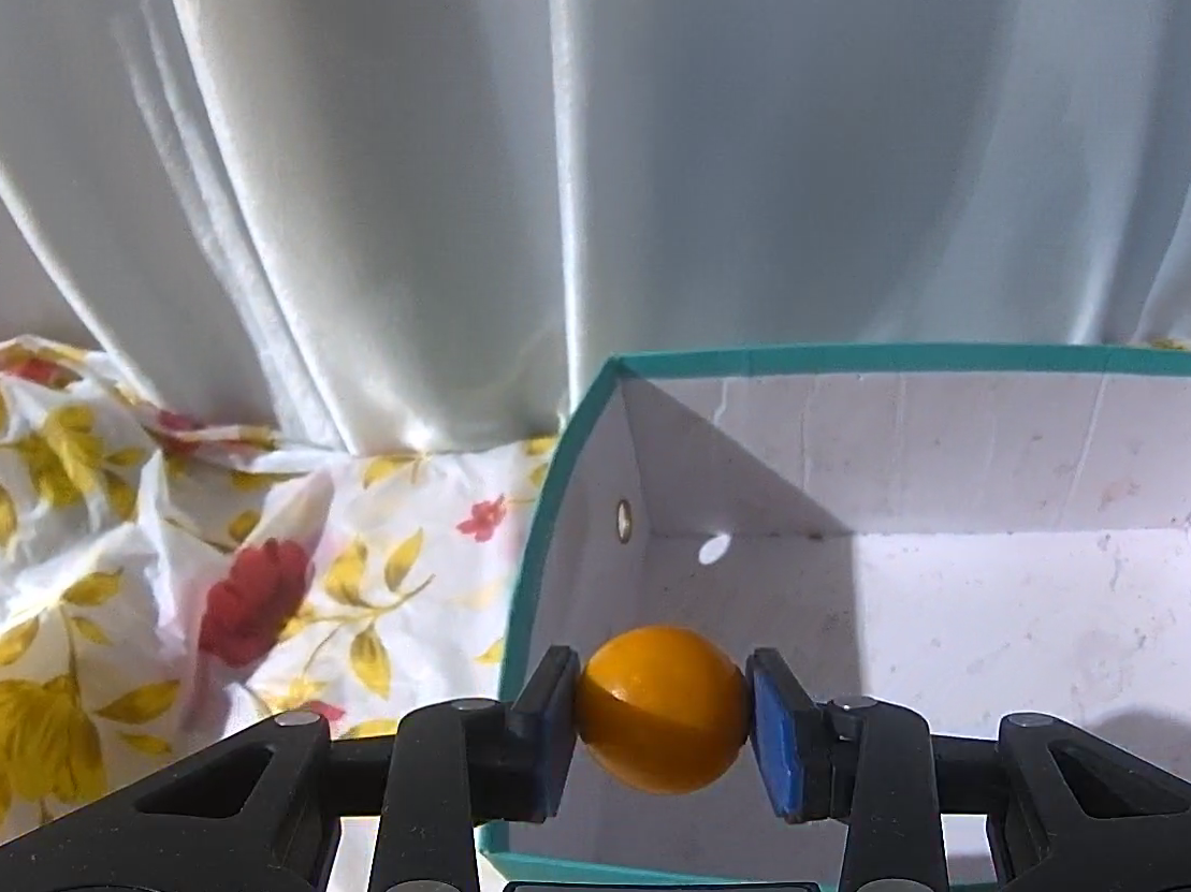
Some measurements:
Pushing the orange fruit at (657, 706) to the flowered cloth at (55, 581) moves it, in depth from the camera, farther
The side of the image the flowered cloth at (55, 581) must move toward to reach the teal-rimmed cardboard box at (1129, 542) is the right.
The flowered cloth at (55, 581) is placed, relative to the orange fruit at (657, 706), to the left in this shot.
the orange fruit at (657, 706) is the destination; in depth from the camera, the teal-rimmed cardboard box at (1129, 542) goes closer
